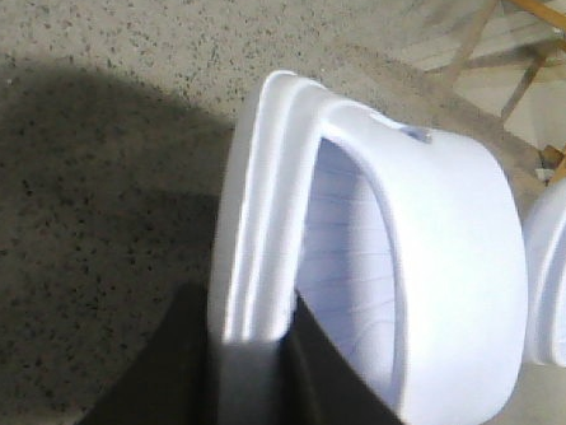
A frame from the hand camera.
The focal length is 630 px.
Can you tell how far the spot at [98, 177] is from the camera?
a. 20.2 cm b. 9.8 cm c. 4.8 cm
a.
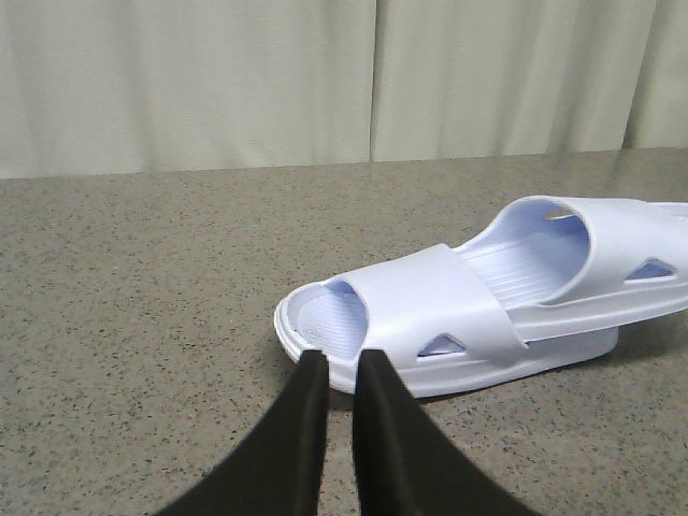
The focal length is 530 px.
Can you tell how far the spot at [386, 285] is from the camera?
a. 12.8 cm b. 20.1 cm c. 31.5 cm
c.
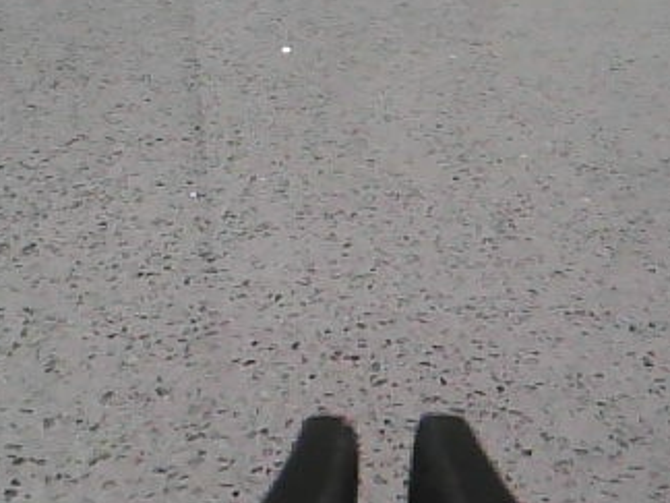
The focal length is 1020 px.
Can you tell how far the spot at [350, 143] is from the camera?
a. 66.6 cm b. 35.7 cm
b.
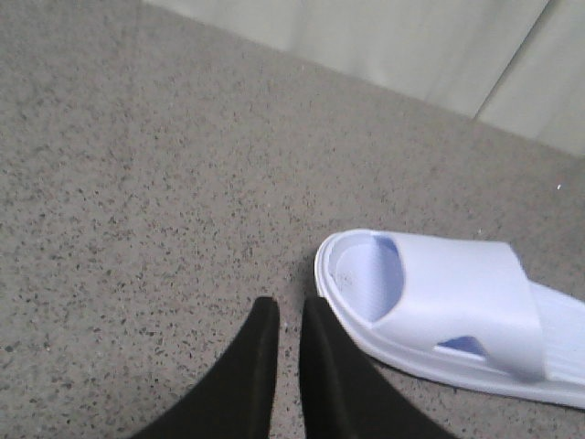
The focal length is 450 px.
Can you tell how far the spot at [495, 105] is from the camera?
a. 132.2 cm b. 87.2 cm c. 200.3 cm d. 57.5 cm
d.
